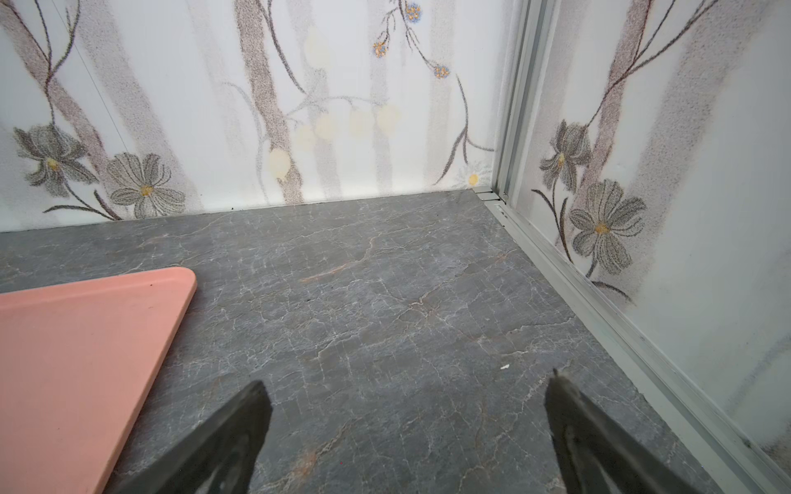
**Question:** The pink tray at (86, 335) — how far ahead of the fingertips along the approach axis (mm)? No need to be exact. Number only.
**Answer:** 126

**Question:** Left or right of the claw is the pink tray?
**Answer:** left

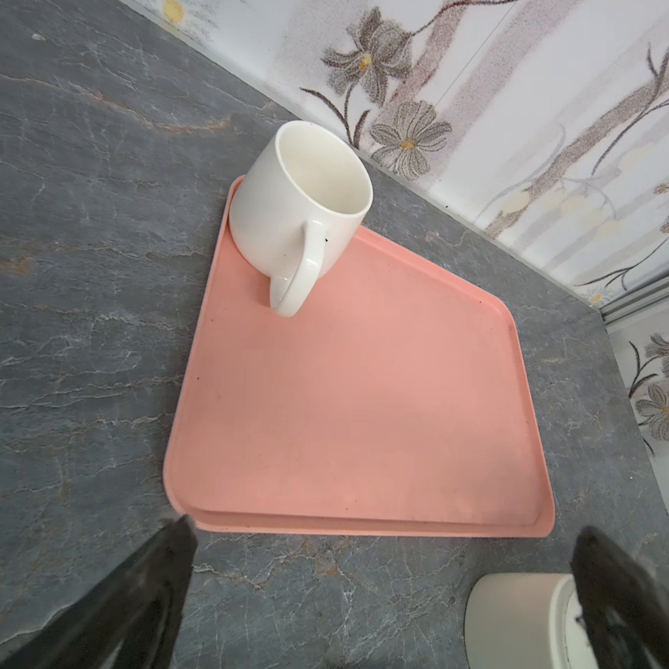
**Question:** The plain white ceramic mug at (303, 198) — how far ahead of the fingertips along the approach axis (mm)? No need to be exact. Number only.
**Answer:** 198

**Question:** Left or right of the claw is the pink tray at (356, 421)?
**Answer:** left

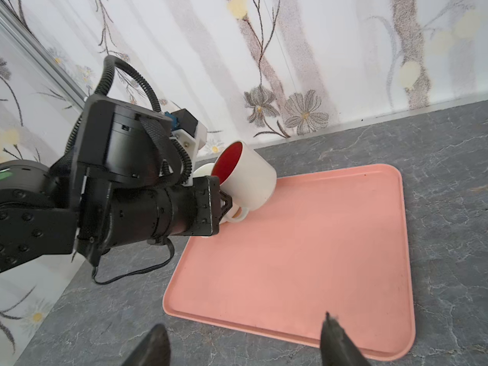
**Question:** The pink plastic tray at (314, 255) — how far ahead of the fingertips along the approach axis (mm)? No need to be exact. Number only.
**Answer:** 242

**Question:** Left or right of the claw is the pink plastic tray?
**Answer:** right

